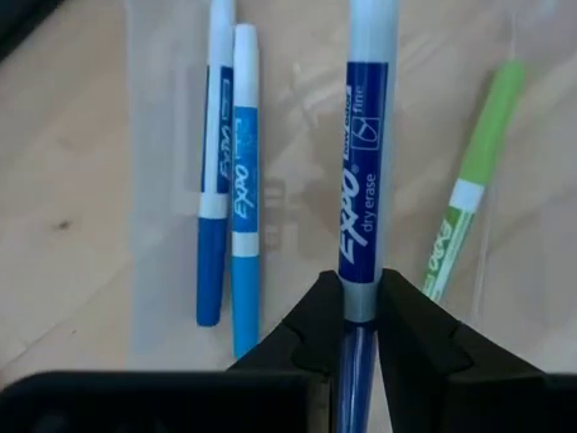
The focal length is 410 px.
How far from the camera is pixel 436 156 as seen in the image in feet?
0.536

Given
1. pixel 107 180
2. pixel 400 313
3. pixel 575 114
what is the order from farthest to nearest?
1. pixel 107 180
2. pixel 575 114
3. pixel 400 313

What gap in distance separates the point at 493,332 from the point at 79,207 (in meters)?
0.191

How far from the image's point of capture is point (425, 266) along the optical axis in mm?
171

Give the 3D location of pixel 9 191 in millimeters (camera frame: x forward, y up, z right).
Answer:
(191, 11, -123)

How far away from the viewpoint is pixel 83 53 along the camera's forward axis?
177mm

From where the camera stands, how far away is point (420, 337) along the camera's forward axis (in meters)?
0.068

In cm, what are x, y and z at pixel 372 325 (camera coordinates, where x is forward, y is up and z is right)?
(9.6, -2.6, 2.0)

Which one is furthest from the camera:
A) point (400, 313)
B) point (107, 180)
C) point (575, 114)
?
point (107, 180)

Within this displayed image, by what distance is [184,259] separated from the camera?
0.607ft

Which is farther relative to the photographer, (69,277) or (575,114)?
(69,277)

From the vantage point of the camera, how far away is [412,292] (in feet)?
0.292

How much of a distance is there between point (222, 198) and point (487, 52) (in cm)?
12.0

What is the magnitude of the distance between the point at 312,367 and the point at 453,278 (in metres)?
0.130

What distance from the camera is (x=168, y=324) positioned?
0.628 feet

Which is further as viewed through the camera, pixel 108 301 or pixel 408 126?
pixel 108 301

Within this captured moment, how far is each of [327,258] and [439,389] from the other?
0.383 feet

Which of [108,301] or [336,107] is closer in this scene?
[336,107]

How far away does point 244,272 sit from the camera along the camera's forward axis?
0.172 m

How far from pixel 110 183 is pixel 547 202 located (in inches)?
7.29

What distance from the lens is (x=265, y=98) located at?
0.169 metres

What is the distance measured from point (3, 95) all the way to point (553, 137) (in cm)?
23.0

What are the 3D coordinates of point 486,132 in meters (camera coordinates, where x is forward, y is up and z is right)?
(0.155, 0.033, 0.078)
